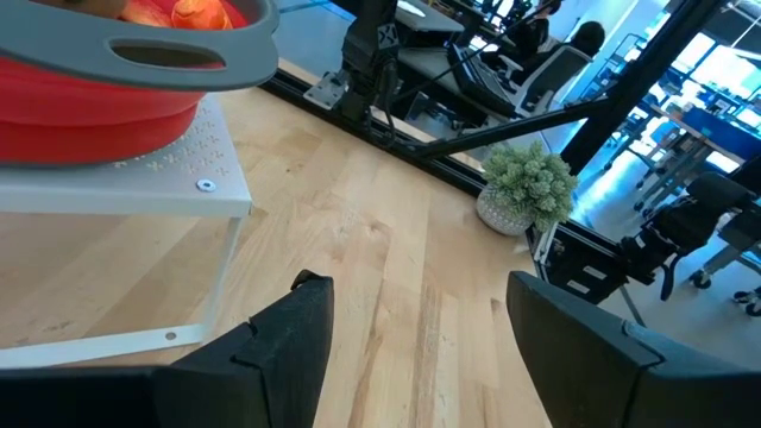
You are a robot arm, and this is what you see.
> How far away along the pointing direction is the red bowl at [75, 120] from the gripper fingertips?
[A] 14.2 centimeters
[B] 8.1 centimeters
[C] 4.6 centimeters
C
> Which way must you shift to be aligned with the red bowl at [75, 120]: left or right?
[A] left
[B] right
A
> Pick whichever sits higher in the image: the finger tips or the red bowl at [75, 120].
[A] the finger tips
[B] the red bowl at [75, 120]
B
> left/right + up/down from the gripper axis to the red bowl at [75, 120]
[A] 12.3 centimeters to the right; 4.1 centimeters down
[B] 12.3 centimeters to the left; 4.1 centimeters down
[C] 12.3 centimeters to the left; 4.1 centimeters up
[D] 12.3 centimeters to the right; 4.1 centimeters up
C
